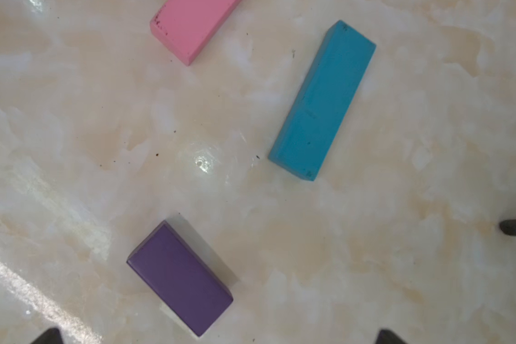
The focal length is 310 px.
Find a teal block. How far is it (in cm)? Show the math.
Pixel: (322, 100)
Edges: (289, 172), (356, 30)
Size in the image = sqrt((356 - 289)^2 + (172 - 30)^2) = 157 px
True size: about 9.4 cm
Distance from the camera = focal length * true size / size in the image = 310 * 9.4 / 157 = 18.6 cm
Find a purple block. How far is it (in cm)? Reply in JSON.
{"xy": [178, 277], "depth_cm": 17.9}
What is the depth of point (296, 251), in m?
0.207
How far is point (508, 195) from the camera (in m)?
0.237
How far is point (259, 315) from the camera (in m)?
0.204
